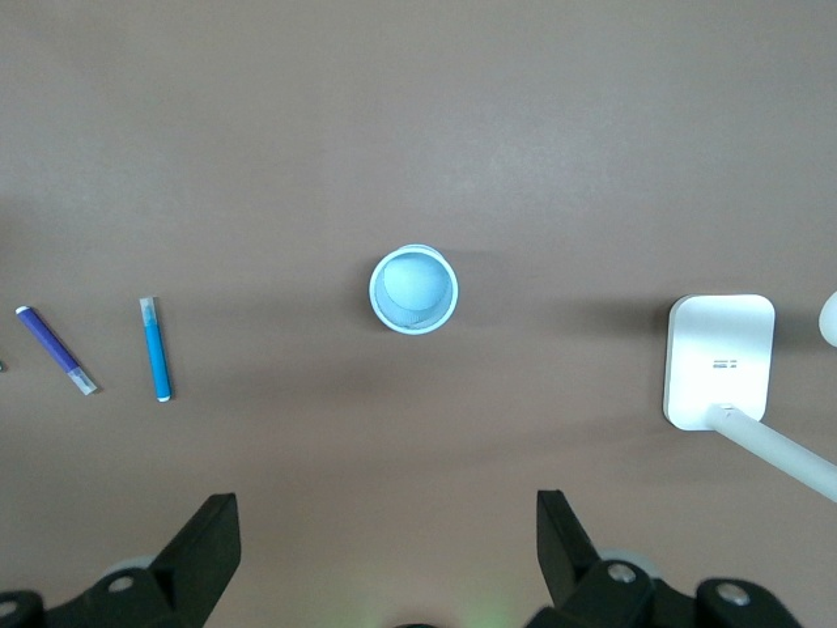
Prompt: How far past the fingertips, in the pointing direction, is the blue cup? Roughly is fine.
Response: Approximately 44 centimeters.

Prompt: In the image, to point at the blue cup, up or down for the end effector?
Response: Direction: up.

